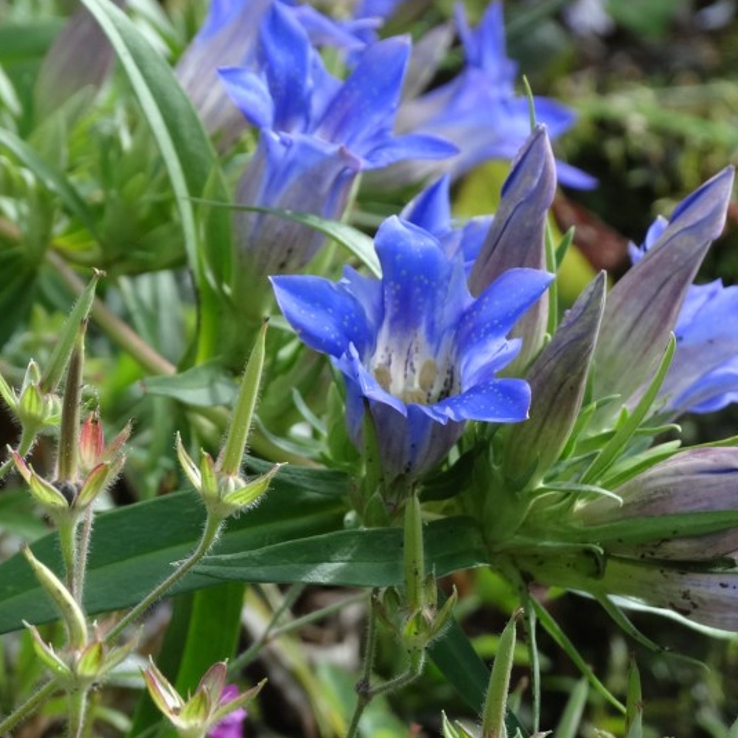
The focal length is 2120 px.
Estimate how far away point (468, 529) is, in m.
0.29
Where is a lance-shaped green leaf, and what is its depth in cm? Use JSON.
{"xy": [153, 551], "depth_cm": 28.9}
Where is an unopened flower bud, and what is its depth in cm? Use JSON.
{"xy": [555, 391], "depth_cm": 28.6}
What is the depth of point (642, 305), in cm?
29.7
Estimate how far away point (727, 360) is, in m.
0.31
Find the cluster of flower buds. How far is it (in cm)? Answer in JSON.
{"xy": [609, 421], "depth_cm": 30.7}
